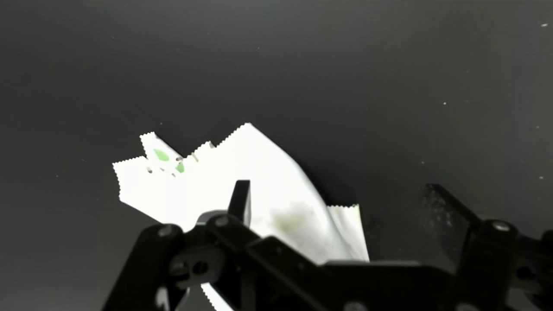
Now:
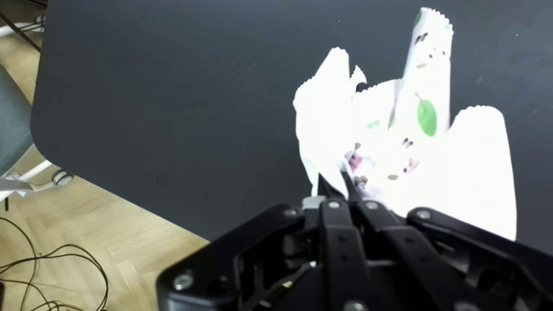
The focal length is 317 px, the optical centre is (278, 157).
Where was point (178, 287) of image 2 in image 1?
on the gripper
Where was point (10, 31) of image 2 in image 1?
out of view
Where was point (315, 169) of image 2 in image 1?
moved
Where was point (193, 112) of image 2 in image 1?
out of view
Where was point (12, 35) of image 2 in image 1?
out of view
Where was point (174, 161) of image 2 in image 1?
out of view
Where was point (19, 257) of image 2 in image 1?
out of view
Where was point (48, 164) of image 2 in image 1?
out of view
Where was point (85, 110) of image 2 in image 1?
out of view
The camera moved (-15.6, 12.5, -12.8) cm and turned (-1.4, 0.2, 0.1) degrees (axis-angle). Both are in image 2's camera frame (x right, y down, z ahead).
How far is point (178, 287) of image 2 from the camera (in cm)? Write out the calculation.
In image 1: it moves with the camera, so can't triangulate
Estimated depth ≈ 8.3 cm
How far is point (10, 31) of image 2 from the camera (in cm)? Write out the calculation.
In image 1: out of view, so can't triangulate
Estimated depth ≈ 113.2 cm
